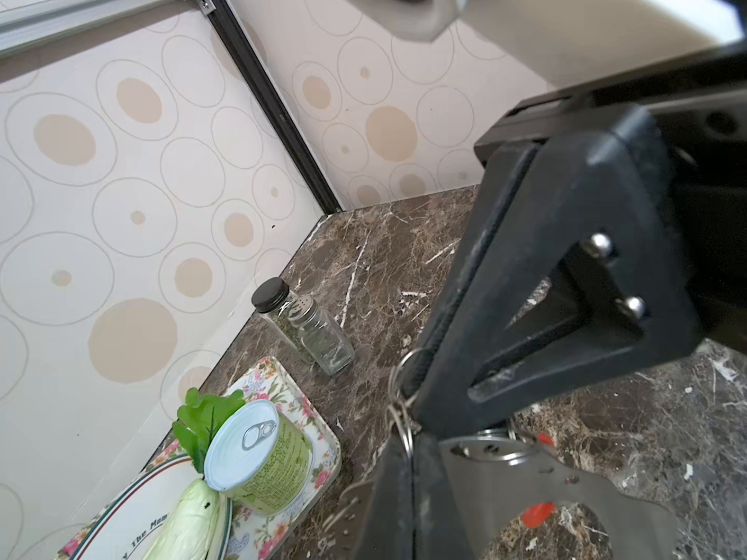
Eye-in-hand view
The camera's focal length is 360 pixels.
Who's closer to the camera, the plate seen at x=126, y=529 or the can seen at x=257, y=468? the can
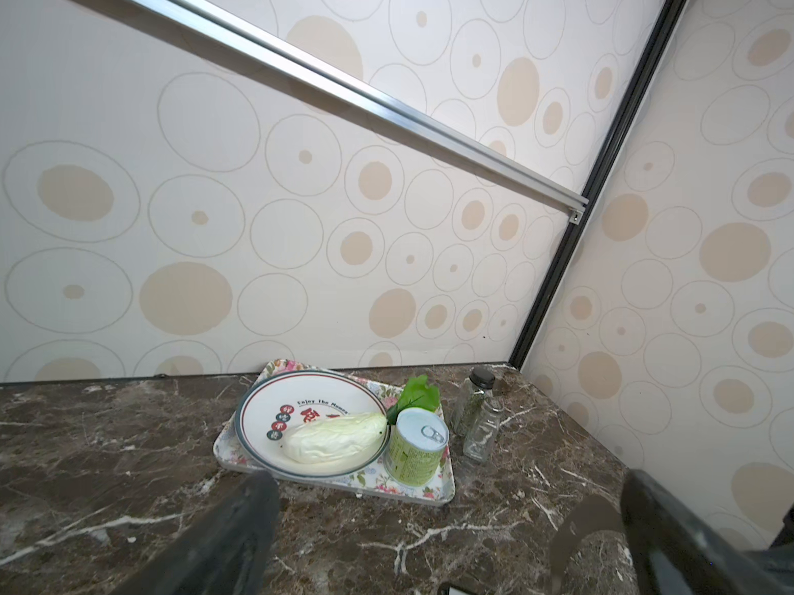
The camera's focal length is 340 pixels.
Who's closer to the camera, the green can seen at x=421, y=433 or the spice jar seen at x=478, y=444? the green can
